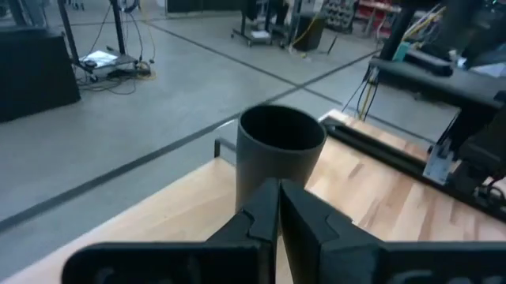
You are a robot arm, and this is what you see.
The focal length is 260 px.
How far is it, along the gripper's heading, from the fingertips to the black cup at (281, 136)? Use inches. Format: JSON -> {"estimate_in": 5.7}
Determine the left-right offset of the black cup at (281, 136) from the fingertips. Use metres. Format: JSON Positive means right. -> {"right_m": 0.015}
